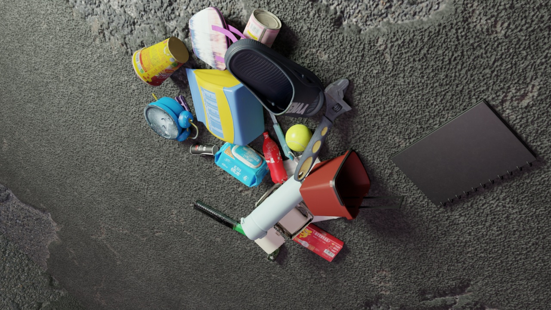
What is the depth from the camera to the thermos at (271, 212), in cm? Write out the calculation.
Edge pixels: (245, 233), (301, 185)
True size across the view ~ 19.6 cm
Apparent size = sqrt((301 - 245)**2 + (233 - 185)**2) = 74 px
Focal length ~ 390 px
Depth = focal length * true size / apparent size = 390 * 19.6 / 74 = 103.3 cm
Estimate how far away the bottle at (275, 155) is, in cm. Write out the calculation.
Edge pixels: (264, 131), (281, 183)
True size across the view ~ 14.2 cm
Apparent size = sqrt((281 - 264)**2 + (183 - 131)**2) = 55 px
Depth = focal length * true size / apparent size = 390 * 14.2 / 55 = 100.7 cm
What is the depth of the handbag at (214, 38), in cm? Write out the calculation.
Edge pixels: (209, 7), (222, 70)
True size across the view ~ 13.9 cm
Apparent size = sqrt((222 - 209)**2 + (70 - 7)**2) = 64 px
Depth = focal length * true size / apparent size = 390 * 13.9 / 64 = 84.7 cm
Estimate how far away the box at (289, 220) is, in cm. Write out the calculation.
Edge pixels: (257, 244), (302, 202)
True size across the view ~ 17.5 cm
Apparent size = sqrt((302 - 257)**2 + (244 - 202)**2) = 62 px
Depth = focal length * true size / apparent size = 390 * 17.5 / 62 = 110.1 cm
